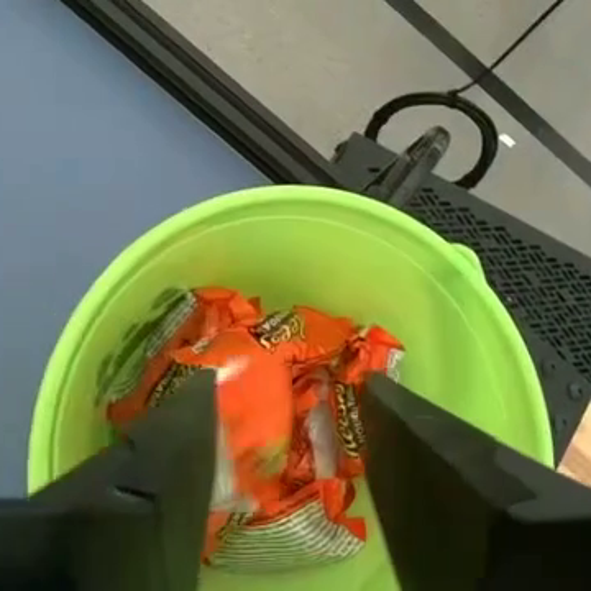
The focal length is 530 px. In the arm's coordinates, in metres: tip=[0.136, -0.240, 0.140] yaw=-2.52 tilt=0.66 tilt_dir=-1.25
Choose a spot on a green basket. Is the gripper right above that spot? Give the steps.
Green basket: at (279, 370)
Spot straight below the gripper: (230, 408)
Gap right in the picture ~ 0.019 m
Gap up in the picture ~ 0.015 m
Picture right, in the arm's axes = (cos(yaw), sin(yaw)) = (cos(-2.52), sin(-2.52)) = (-0.813, -0.582)
Picture up, in the arm's axes = (-sin(yaw), cos(yaw)) = (0.582, -0.813)
Move = gap right * picture right + gap up * picture up = 0.019 * (-0.813, -0.582) + 0.015 * (0.582, -0.813) = (-0.007, -0.023) m
Goal = tip + move = (0.136, -0.240) + (-0.007, -0.023) = (0.129, -0.263) m
Distance to move = sqrt((-0.007)**2 + (-0.023)**2) = 0.024 m
Lined up (within 0.02 m)? 0.024 >= 0.02, so no
